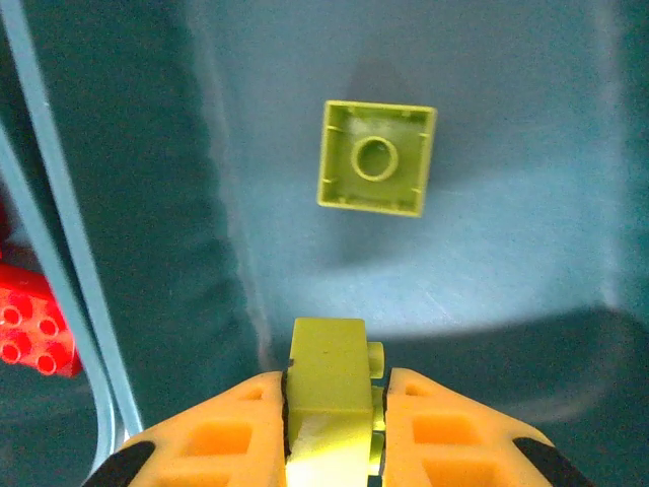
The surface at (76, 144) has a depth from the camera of 3.7 in.
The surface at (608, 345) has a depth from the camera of 5.5 in.
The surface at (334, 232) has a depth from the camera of 5.8 in.
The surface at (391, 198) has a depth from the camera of 4.8 in.
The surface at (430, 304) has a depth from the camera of 5.8 in.
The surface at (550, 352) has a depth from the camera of 5.7 in.
